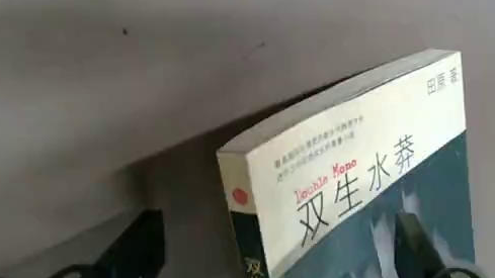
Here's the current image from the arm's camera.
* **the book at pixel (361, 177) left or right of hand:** right
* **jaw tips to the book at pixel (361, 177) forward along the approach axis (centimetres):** 1.9
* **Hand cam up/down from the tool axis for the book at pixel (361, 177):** up
